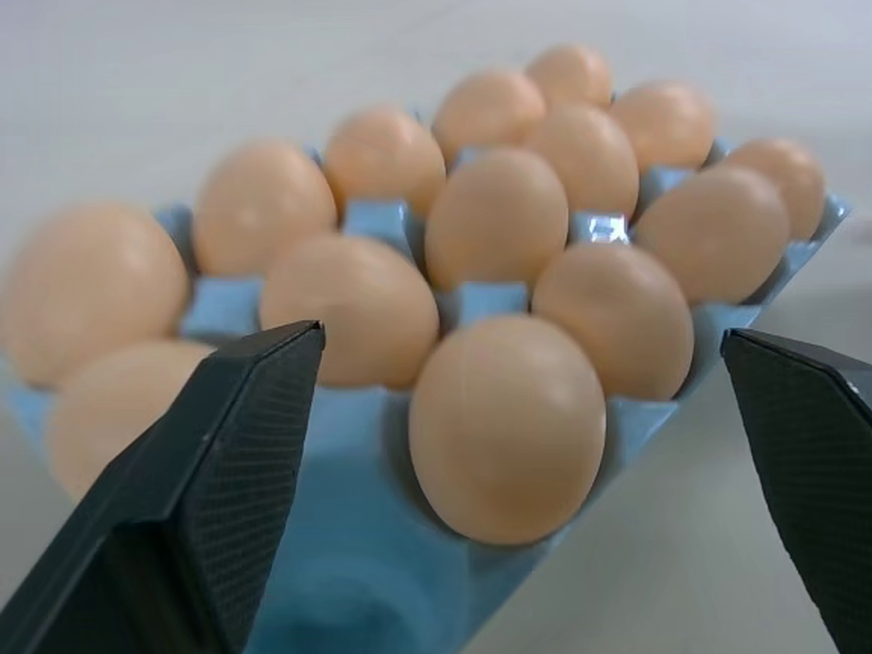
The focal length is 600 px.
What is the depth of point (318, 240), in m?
0.146
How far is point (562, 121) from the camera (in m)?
0.189
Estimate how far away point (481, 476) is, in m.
0.107
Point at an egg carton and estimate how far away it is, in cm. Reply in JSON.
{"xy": [374, 585], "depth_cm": 11.2}
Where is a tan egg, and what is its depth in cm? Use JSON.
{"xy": [508, 399], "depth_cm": 11.0}
